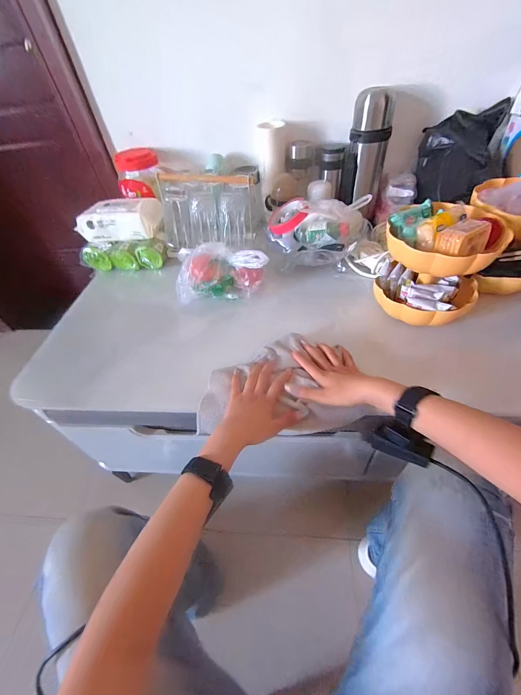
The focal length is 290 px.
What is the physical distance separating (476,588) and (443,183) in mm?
792

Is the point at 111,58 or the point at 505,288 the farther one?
the point at 111,58

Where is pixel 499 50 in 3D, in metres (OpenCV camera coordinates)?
(0.534, -0.661, 0.639)

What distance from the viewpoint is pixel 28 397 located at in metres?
0.564

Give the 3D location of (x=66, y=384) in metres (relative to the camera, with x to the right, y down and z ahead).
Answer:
(-0.421, 0.080, 0.625)

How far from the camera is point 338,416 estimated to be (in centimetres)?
46.3

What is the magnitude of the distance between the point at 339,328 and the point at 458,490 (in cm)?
46.6

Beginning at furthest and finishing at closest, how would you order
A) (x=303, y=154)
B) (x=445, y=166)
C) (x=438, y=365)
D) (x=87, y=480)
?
(x=87, y=480)
(x=303, y=154)
(x=445, y=166)
(x=438, y=365)

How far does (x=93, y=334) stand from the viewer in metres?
0.681

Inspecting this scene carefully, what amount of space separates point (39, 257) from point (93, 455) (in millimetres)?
1352

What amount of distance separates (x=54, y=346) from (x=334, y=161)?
2.674ft

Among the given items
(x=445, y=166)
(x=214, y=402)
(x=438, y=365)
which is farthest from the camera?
(x=445, y=166)

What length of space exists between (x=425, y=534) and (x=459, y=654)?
0.335 ft

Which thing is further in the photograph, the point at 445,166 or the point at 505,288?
the point at 445,166

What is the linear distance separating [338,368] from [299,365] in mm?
65

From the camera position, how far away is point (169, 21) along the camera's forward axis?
72.2 centimetres

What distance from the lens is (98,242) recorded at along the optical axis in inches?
30.31

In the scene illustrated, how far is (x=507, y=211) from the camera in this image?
49.3 centimetres

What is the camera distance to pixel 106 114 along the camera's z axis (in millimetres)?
757

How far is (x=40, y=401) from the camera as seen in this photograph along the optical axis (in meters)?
0.573

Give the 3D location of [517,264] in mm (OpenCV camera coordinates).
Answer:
(468, -150, 521)

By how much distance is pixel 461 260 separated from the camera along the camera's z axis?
0.433m

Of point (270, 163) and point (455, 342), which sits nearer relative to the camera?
point (455, 342)
